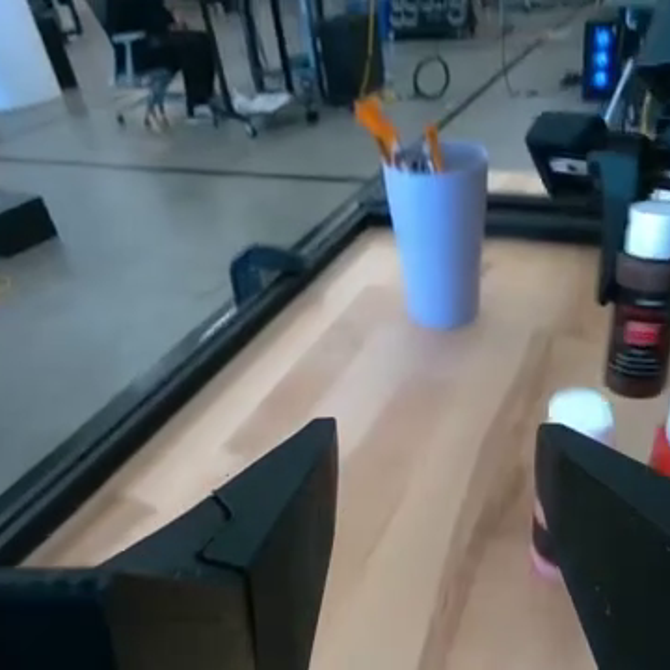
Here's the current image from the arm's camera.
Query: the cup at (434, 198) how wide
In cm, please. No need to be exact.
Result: It measures about 6 cm.
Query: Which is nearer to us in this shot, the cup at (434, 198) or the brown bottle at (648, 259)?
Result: It's the brown bottle.
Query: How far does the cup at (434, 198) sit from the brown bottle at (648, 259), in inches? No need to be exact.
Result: I'd say 7 in.
